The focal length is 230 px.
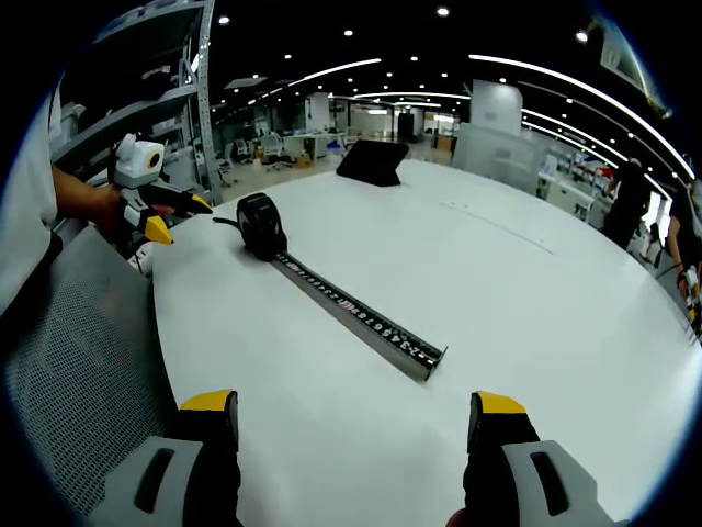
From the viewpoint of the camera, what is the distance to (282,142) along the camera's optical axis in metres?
4.175

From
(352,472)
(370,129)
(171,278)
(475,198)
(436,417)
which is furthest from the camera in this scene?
(370,129)

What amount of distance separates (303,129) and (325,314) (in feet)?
20.812

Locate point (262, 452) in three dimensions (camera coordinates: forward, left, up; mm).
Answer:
(119, 63, -121)

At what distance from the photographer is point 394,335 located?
0.191 meters

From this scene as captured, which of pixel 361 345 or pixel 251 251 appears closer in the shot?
pixel 361 345

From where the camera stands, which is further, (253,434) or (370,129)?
(370,129)

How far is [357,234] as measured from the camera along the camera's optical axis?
0.364 meters

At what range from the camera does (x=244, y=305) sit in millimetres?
236

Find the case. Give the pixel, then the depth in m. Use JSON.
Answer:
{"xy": [260, 224], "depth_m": 0.278}

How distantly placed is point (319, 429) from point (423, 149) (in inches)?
237.44

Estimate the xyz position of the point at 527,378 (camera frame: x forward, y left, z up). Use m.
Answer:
(0.159, -0.163, -0.093)

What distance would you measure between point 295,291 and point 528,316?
11.01 inches

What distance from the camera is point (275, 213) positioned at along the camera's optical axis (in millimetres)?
285

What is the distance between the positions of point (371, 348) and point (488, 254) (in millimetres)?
261

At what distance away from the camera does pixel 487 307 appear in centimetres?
23.5

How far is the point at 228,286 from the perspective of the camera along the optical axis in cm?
26.3

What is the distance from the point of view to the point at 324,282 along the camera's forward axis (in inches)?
9.96
